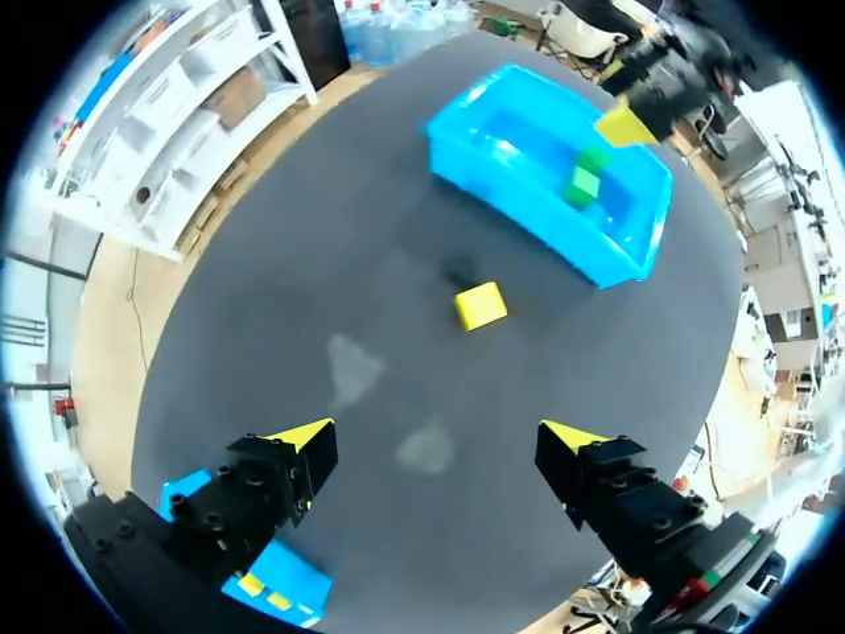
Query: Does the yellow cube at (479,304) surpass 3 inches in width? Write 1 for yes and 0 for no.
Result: 0
